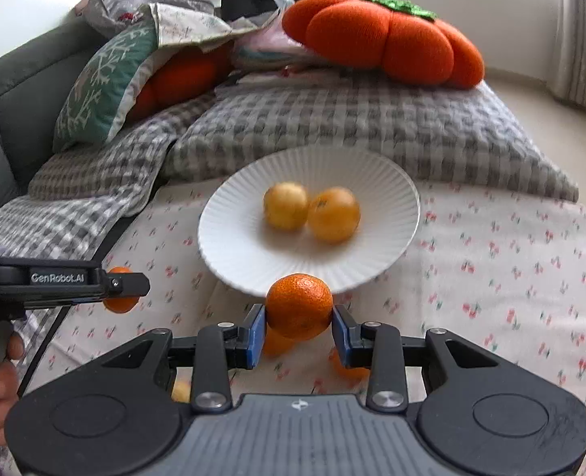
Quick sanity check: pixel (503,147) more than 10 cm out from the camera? yes
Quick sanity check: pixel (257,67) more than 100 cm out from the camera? no
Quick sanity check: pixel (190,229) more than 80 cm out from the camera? no
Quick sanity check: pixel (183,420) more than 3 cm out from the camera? yes
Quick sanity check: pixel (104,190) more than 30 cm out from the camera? yes
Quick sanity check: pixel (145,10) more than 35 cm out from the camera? yes
